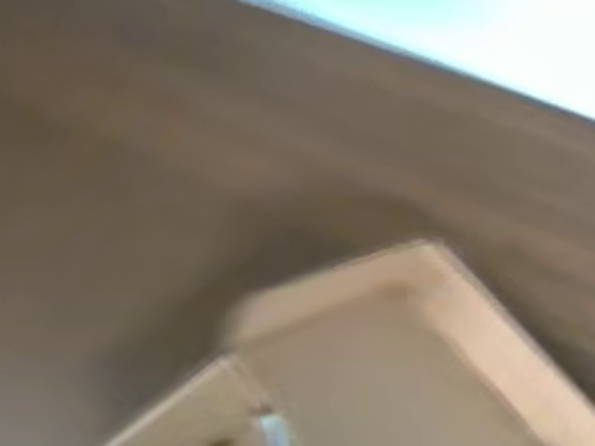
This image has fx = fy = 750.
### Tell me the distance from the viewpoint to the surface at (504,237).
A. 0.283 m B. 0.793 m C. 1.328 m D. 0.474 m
D

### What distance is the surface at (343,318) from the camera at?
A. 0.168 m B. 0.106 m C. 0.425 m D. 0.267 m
C

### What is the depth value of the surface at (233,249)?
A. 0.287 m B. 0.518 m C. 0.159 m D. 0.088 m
B

